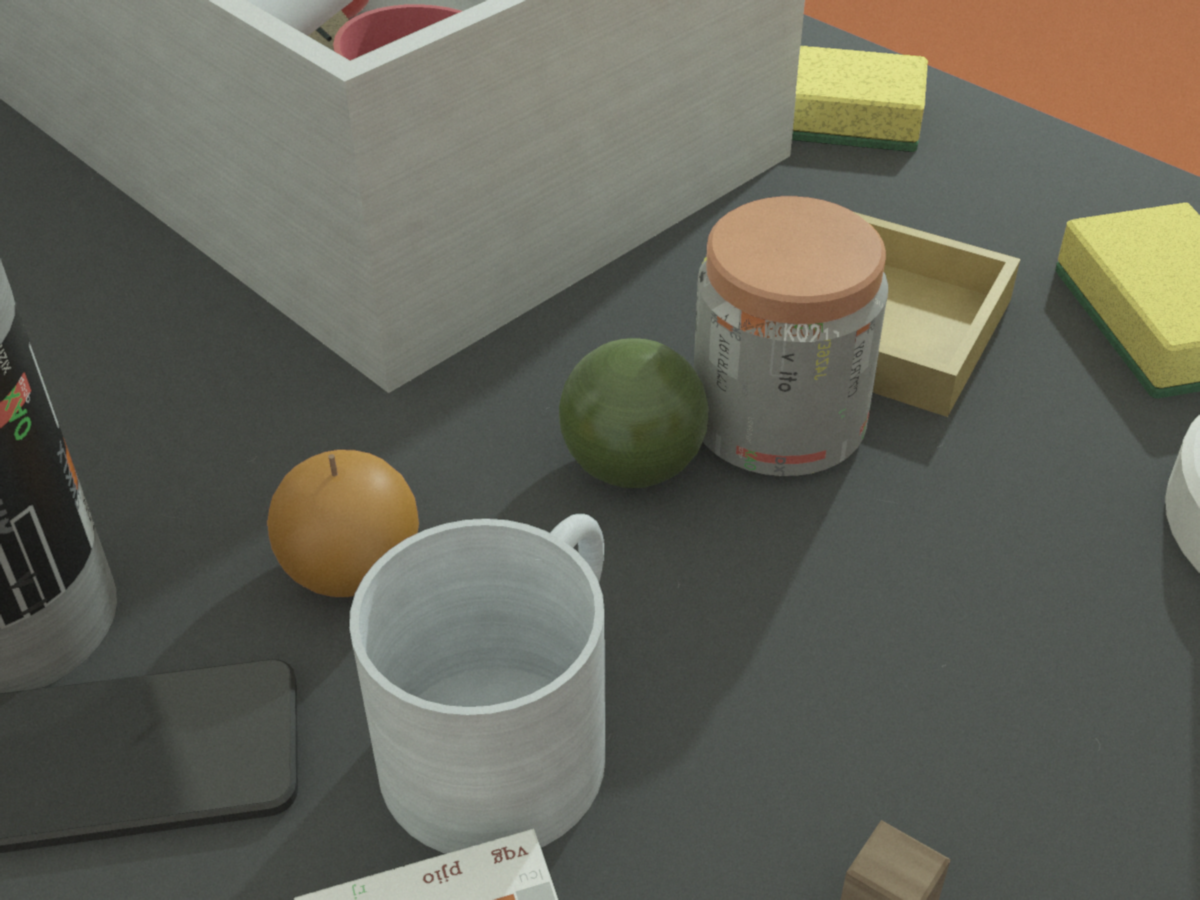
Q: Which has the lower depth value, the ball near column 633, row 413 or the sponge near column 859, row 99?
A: The ball.
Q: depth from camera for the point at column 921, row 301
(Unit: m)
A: Approximately 0.767 metres.
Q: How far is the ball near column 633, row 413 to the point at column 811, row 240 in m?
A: Approximately 0.107 metres.
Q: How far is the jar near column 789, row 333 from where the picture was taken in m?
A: Approximately 0.617 metres.
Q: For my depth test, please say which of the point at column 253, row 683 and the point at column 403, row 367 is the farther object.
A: The point at column 403, row 367.
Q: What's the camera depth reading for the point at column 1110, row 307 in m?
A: Approximately 0.739 metres.
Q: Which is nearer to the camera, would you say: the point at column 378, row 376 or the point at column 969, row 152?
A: The point at column 378, row 376.
